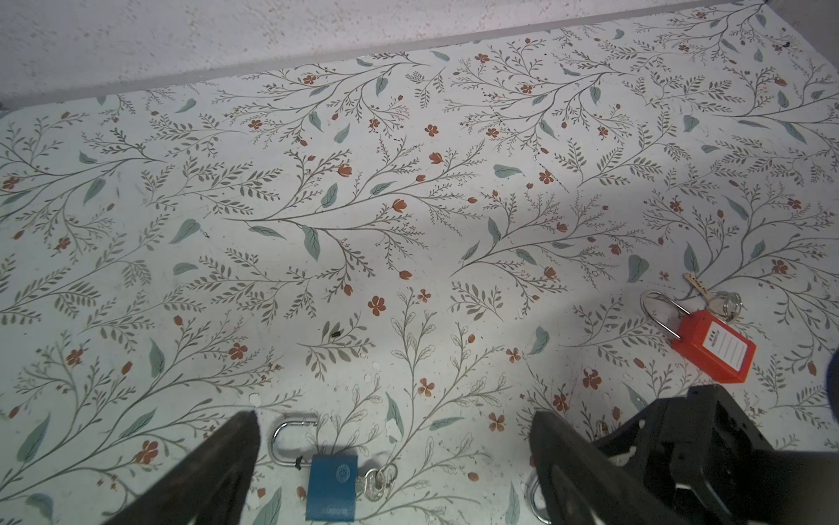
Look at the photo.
Seen in the photo, is the red padlock at <713, 345> positioned left or right of the blue padlock at <331, 486>?
Options: right | left
right
To head to the blue padlock at <331, 486>, should the red padlock at <713, 345> move down or up in the image?
Options: up | down
down
